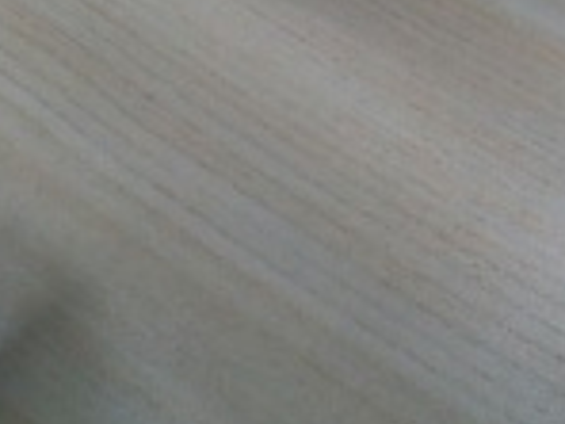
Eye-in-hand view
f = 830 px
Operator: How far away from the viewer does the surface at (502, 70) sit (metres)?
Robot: 0.114
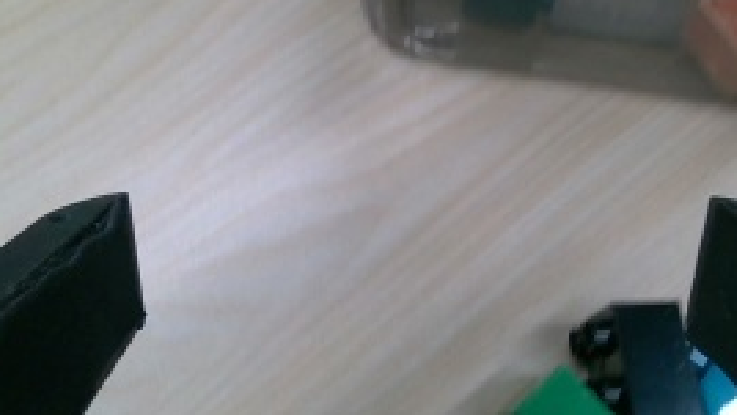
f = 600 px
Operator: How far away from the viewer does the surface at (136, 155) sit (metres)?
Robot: 0.229
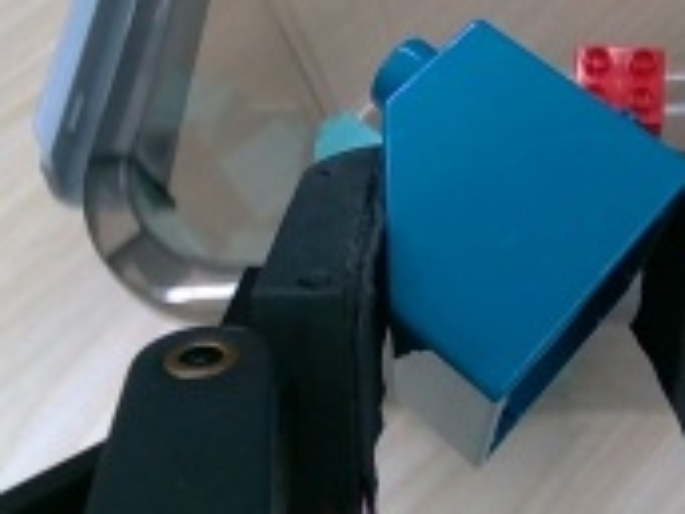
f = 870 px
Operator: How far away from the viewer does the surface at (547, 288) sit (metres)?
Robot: 0.090
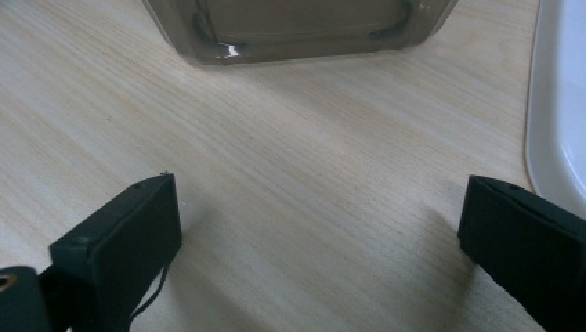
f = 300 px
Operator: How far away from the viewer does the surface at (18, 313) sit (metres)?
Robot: 0.044
